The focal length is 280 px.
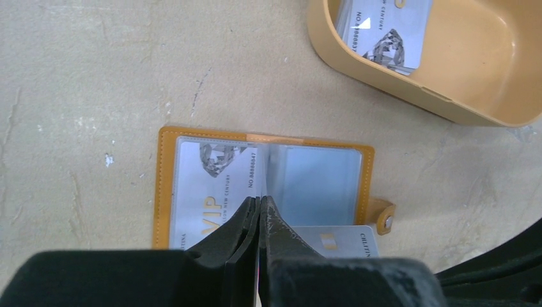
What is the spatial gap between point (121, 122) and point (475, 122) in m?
0.251

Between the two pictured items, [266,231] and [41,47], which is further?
[41,47]

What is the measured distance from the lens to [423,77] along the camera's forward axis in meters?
0.218

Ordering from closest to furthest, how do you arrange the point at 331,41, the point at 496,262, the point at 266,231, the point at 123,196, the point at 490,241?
the point at 266,231 < the point at 496,262 < the point at 331,41 < the point at 123,196 < the point at 490,241

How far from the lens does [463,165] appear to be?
0.240 meters

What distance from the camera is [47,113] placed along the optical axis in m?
0.170

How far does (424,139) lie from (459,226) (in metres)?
0.091

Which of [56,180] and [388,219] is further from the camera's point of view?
[388,219]

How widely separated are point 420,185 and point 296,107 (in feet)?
0.419

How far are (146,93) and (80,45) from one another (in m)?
0.047

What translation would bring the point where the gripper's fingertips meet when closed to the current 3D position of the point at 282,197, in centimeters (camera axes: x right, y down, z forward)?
(1.3, 0.5, 5.1)

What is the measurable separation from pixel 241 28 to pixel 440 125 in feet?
0.587

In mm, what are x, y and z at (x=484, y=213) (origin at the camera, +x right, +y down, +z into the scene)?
(194, 53, 251)

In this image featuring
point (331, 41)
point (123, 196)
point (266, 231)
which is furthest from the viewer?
point (123, 196)

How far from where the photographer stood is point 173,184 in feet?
0.602

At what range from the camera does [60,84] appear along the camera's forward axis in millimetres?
170

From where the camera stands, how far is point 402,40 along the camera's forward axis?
0.180 meters

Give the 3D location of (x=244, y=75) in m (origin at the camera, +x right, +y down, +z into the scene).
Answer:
(-0.021, -0.056, 0.192)

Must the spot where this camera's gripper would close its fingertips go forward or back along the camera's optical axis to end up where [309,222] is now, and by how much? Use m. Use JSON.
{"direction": "forward", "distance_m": 0.058}

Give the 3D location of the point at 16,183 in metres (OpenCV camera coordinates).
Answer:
(-0.163, 0.017, 0.172)

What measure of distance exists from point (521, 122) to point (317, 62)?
0.503 ft

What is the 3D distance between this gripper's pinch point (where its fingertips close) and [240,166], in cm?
4.8

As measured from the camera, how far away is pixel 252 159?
191 mm

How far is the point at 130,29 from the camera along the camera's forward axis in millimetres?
174

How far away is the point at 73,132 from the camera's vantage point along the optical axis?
0.174 metres

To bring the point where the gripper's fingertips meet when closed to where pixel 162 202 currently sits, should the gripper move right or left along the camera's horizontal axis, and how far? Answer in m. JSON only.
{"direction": "left", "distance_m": 0.070}

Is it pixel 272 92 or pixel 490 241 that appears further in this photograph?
pixel 490 241
